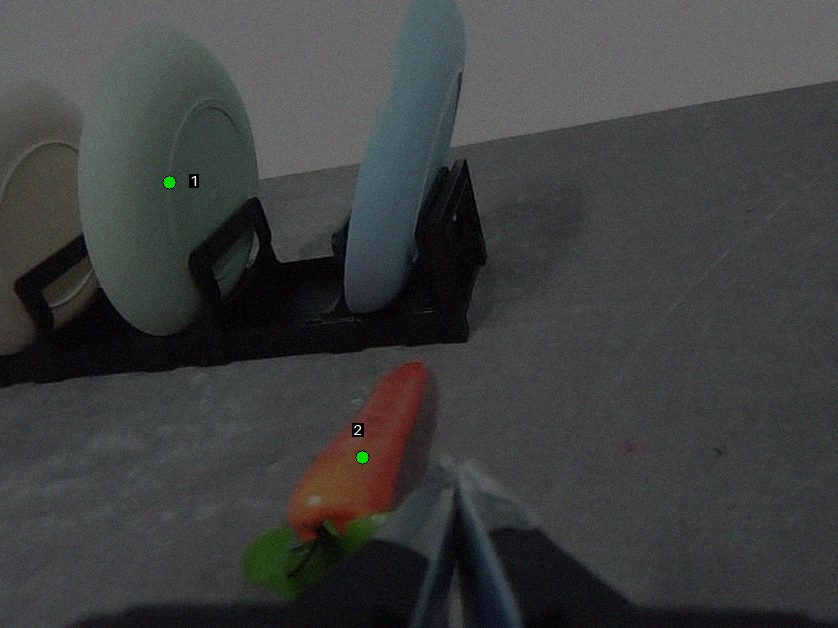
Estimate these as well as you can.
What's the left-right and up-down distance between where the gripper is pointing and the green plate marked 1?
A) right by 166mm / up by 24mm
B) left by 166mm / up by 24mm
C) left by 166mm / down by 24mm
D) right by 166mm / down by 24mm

B

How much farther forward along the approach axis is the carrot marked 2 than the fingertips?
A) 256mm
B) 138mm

B

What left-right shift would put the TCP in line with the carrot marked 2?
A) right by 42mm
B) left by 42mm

B

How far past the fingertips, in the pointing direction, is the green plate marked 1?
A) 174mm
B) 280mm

B

